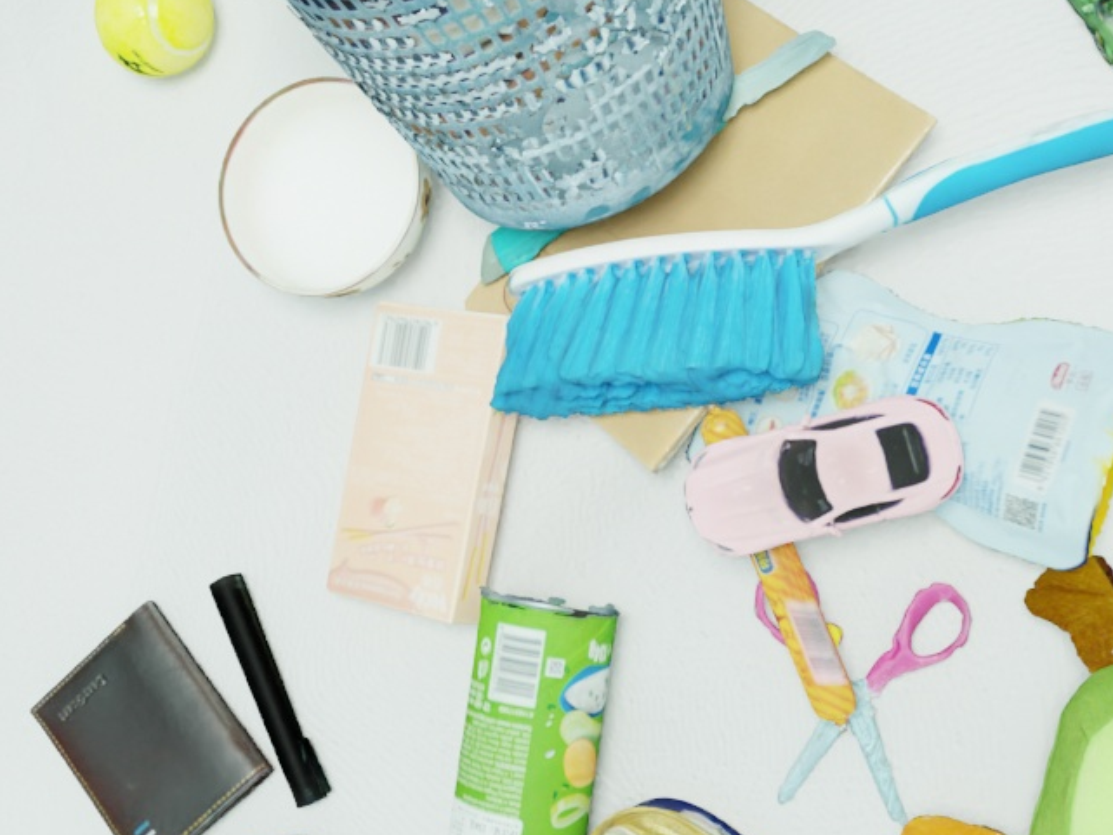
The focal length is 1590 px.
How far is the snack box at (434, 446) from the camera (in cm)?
82.0
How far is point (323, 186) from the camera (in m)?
0.81
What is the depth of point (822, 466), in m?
0.69
